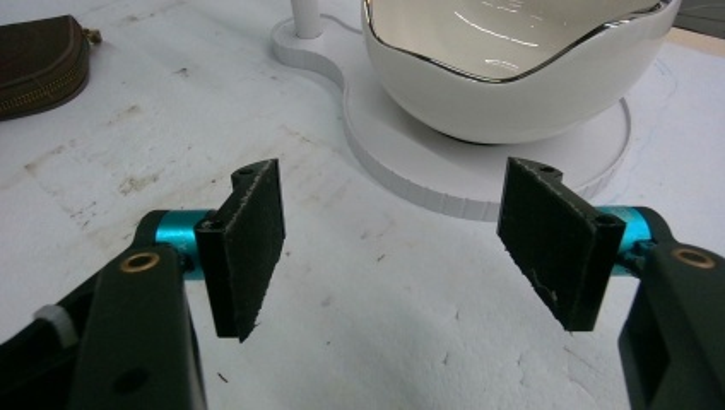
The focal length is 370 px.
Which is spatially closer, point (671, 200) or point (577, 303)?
point (577, 303)

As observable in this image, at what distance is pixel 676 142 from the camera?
0.21 metres

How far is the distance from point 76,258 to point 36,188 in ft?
0.22

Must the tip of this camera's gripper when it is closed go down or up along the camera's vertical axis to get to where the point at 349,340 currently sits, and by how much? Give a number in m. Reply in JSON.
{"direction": "down", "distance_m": 0.046}

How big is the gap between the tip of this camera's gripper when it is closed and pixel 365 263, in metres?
0.06

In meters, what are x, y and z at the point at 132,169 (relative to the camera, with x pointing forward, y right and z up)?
(0.218, -0.135, 0.021)

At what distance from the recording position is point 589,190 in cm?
18.1

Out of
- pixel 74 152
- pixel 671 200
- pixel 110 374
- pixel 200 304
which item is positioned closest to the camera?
pixel 110 374

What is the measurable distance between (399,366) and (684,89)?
257mm

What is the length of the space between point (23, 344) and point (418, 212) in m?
0.15

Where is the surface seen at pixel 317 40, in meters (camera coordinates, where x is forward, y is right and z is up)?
(0.275, -0.033, 0.123)

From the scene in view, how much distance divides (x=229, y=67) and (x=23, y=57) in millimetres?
136

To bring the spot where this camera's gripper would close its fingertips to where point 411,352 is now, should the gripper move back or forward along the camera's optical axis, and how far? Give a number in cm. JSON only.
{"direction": "forward", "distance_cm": 3.3}

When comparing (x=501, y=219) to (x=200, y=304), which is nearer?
(x=501, y=219)

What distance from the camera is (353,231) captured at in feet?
0.60

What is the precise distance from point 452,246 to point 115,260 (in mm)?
137

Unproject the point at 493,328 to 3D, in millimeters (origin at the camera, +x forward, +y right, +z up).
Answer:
(150, 54, -50)

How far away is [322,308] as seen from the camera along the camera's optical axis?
15.9 centimetres

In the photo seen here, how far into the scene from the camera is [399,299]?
6.27 inches

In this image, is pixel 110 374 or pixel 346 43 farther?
pixel 346 43

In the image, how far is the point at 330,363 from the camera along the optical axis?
0.475 feet

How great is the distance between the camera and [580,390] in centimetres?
13.4

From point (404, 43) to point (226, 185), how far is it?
13.4 centimetres

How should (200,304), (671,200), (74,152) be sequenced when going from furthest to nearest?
1. (74,152)
2. (671,200)
3. (200,304)

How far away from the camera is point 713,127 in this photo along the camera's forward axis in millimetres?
216

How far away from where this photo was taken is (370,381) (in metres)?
0.14

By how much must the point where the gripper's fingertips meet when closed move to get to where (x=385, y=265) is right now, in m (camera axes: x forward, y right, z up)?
(0.058, 0.002, -0.019)
